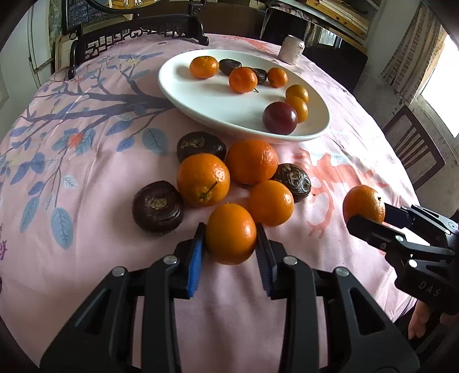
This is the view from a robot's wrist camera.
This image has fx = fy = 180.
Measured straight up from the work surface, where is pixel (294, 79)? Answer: It's 2.5 centimetres up.
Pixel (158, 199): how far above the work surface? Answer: Its height is 1.6 centimetres.
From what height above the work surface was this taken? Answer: It's 13.2 centimetres up.
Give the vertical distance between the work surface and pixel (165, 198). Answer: It's 1.6 centimetres up.
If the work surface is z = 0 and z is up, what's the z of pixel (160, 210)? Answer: It's 1.6 centimetres up.
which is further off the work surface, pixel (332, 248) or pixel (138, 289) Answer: It's pixel (138, 289).
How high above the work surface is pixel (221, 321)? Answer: It's 0.0 centimetres up.
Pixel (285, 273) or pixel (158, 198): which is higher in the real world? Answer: It's pixel (285, 273).
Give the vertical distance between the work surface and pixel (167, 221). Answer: Its height is 1.6 centimetres.
